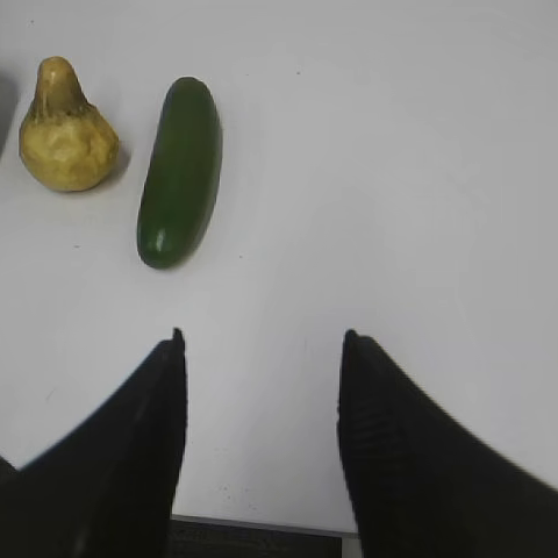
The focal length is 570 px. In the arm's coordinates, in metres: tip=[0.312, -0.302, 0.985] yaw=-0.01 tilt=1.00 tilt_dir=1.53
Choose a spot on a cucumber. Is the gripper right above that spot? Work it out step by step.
Cucumber: pixel (180, 169)
Going straight down, the gripper lands at: (238, 529)
Offset right in the image ≈ -0.043 m
Offset up in the image ≈ 0.224 m
Image right, in the arm's axes = (cos(yaw), sin(yaw)) = (cos(-0.01), sin(-0.01)) = (1.000, -0.010)
Image up, in the arm's axes = (-sin(yaw), cos(yaw)) = (0.010, 1.000)
Move = offset right × image right + offset up × image up = -0.043 × (1.000, -0.010) + 0.224 × (0.010, 1.000) = (-0.041, 0.224) m
Goal = tip + move = (0.312, -0.302) + (-0.041, 0.224) = (0.271, -0.078) m
Distance to move = √((-0.041)² + 0.224²) = 0.228 m
Lined up (within 0.02 m)? 0.228 ≥ 0.02, so no
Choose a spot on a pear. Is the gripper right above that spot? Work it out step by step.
Pear: pixel (65, 129)
Going straight down, the gripper lands at: (238, 529)
Offset right in the image ≈ -0.121 m
Offset up in the image ≈ 0.244 m
Image right, in the arm's axes = (cos(yaw), sin(yaw)) = (cos(-0.01), sin(-0.01)) = (1.000, -0.010)
Image up, in the arm's axes = (-sin(yaw), cos(yaw)) = (0.010, 1.000)
Move = offset right × image right + offset up × image up = -0.121 × (1.000, -0.010) + 0.244 × (0.010, 1.000) = (-0.119, 0.245) m
Goal = tip + move = (0.312, -0.302) + (-0.119, 0.245) = (0.193, -0.057) m
Distance to move = √((-0.119)² + 0.245²) = 0.272 m
Lined up (within 0.02 m)? 0.272 ≥ 0.02, so no
